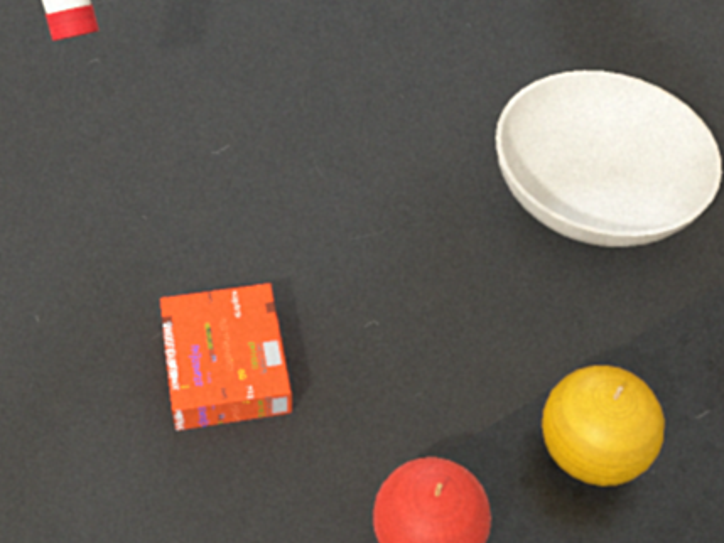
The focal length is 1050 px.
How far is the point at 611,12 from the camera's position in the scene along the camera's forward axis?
890mm

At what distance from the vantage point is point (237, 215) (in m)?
0.737

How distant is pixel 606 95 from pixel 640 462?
30.8 cm

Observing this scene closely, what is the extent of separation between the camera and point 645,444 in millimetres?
586

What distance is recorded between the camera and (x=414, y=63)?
0.840 meters

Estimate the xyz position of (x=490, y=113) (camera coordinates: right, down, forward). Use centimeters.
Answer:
(9.9, -12.2, 81.0)

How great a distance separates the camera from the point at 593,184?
76.6cm

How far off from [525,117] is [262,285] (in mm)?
242

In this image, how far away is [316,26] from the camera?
86.1 centimetres

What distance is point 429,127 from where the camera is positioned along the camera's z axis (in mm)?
798

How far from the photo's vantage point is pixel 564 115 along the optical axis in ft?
2.578

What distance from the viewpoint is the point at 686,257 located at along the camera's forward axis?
0.735m

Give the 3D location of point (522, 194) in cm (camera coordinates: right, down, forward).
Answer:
(10.7, -5.1, 70.2)

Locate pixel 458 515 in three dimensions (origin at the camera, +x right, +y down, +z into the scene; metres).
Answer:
(0.050, 0.127, 0.551)
